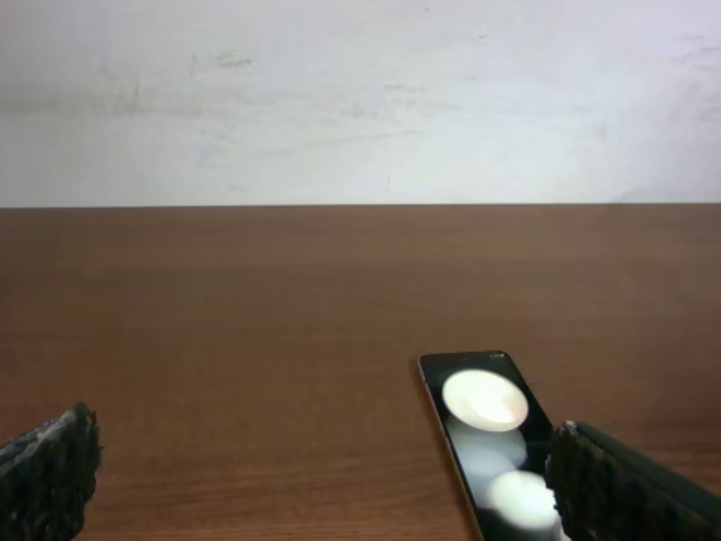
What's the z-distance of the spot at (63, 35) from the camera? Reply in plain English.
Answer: The spot at (63, 35) has a depth from the camera of 47.9 centimetres.
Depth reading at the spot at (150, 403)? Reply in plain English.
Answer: The spot at (150, 403) appears at a camera distance of 31.6 centimetres.
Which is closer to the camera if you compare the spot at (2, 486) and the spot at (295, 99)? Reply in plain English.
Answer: Of the spot at (2, 486) and the spot at (295, 99), nearest the camera position is the spot at (2, 486).
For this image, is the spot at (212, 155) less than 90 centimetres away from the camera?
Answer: Yep
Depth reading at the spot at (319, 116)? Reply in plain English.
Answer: Relative to the camera, the spot at (319, 116) sits at a depth of 56.1 centimetres.
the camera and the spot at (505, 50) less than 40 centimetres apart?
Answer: Nope
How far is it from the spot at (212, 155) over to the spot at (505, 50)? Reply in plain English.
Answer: The 3D distance between the spot at (212, 155) and the spot at (505, 50) comes to 35.5 centimetres.
